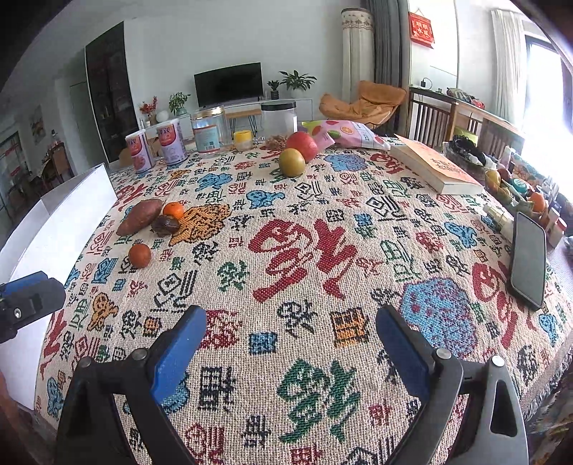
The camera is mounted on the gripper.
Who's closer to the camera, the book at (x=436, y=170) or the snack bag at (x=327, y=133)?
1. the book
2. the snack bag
1
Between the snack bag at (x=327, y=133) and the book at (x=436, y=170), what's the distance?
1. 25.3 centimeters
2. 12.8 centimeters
1
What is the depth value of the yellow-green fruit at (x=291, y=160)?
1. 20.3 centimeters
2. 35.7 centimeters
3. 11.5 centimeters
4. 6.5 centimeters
2
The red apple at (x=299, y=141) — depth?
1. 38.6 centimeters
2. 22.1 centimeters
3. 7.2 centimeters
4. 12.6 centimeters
1
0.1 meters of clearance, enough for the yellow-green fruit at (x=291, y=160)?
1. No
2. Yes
2
